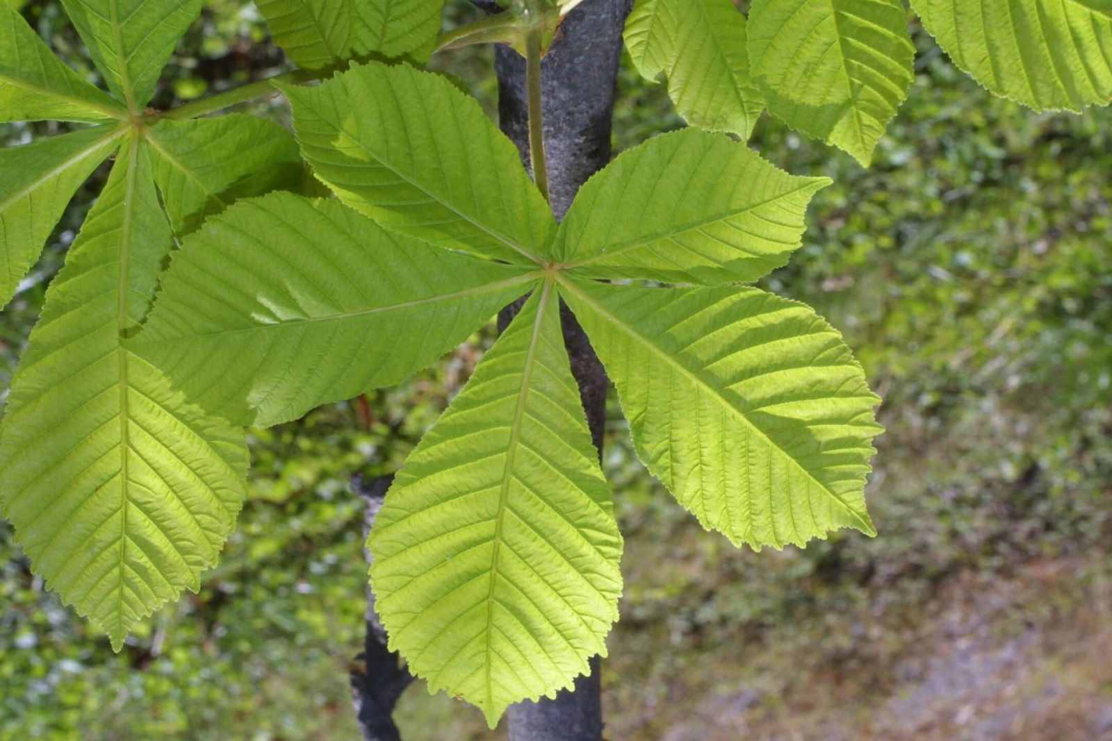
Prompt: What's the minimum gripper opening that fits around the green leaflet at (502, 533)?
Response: 7.4 cm

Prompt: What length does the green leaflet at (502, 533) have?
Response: 13.4 cm

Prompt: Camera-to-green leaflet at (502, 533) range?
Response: 39.1 cm

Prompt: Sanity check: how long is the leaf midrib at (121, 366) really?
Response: 15.6 cm

